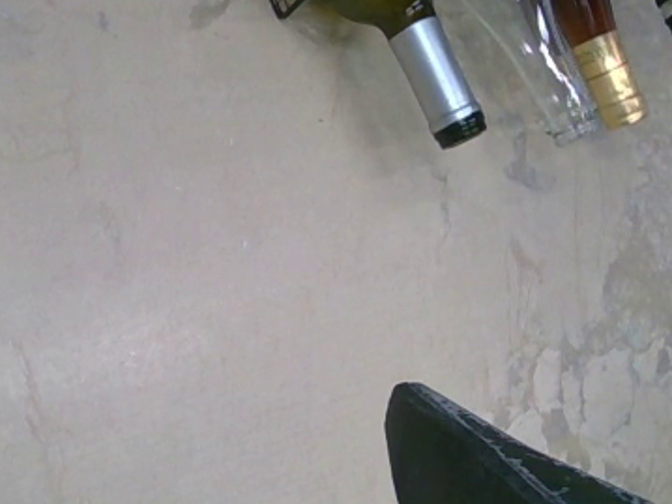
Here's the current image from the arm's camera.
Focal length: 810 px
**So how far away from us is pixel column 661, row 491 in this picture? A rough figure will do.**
57 cm.

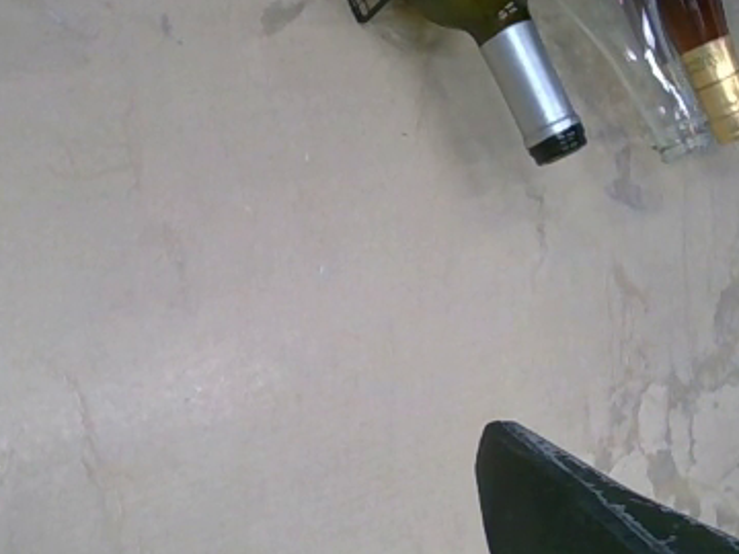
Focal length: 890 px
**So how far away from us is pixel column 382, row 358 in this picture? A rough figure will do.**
43 cm.

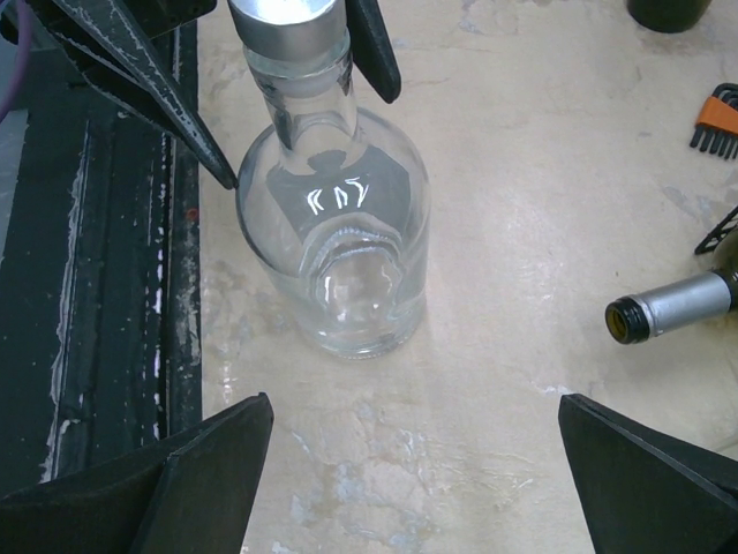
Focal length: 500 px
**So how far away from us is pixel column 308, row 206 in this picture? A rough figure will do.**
21 cm.

